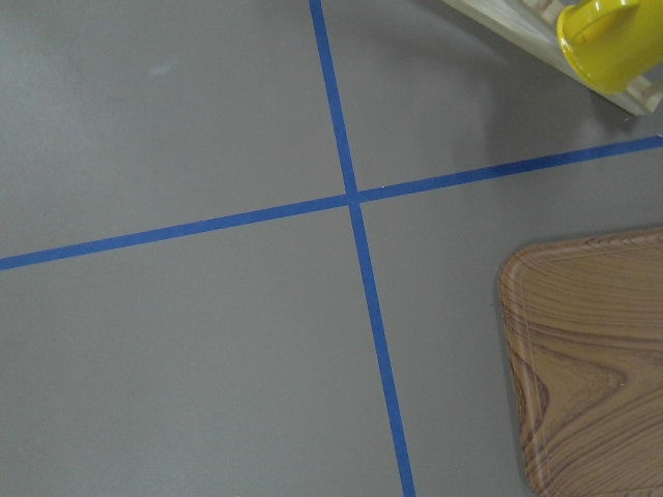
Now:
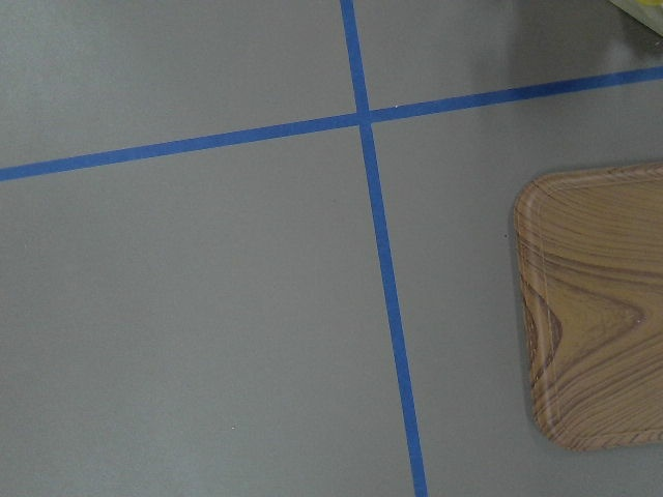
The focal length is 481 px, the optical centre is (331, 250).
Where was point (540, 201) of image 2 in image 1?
[522, 273]
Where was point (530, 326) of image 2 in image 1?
[519, 392]
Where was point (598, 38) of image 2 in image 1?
[570, 116]
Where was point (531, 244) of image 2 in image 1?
[516, 314]
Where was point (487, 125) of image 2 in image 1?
[469, 201]
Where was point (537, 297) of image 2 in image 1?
[523, 364]
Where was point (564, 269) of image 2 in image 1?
[547, 337]
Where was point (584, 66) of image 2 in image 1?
[558, 143]
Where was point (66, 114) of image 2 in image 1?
[75, 204]
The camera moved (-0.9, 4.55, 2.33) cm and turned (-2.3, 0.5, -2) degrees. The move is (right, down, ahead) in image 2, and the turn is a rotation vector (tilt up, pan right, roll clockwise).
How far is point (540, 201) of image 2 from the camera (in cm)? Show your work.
Match in image 1: (522, 273)
Lens distortion: small
Without the rotation = (522, 273) rotated by (2.3, -0.5, 2) degrees = (516, 260)
Shift in y = 260 - 201 = 59 px
Pixels from centre = 260 - 250 = 10 px
Depth = (focal length × move down - pixels from centre × move ahead) / shift = (481 × 4.55 - 10 × 2.33) / 59 = (2188.55 - 23.3) / 59 = 2165.25 / 59 = 36.7 cm
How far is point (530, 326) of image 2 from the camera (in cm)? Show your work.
Match in image 1: (519, 392)
Lens distortion: small
Without the rotation = (519, 392) rotated by (2.3, -0.5, 2) degrees = (507, 377)
Shift in y = 377 - 326 = 51 px
Pixels from centre = 377 - 250 = 127 px
Depth = (focal length × move down - pixels from centre × move ahead) / shift = (481 × 4.55 - 127 × 2.33) / 51 = (2188.55 - 295.91) / 51 = 1892.64 / 51 = 37.1 cm
